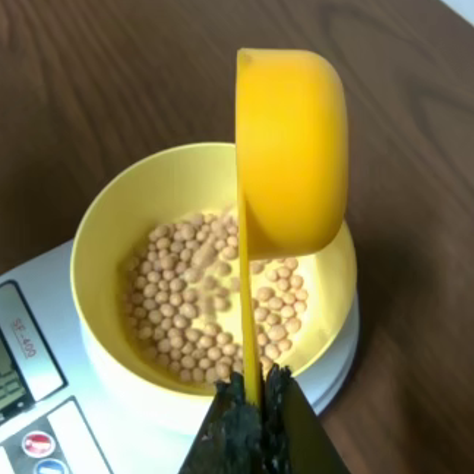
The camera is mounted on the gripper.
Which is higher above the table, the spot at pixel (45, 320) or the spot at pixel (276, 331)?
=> spot at pixel (276, 331)
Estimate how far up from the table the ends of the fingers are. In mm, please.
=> 163
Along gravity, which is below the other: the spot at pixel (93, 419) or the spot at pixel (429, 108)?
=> spot at pixel (429, 108)
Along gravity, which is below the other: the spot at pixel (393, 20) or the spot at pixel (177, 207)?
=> spot at pixel (393, 20)
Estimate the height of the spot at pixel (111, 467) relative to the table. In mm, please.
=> 22
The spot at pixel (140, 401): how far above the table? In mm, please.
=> 27
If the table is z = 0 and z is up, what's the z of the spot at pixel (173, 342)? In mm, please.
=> 48
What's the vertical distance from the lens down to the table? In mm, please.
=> 263
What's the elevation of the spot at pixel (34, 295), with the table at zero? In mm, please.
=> 22
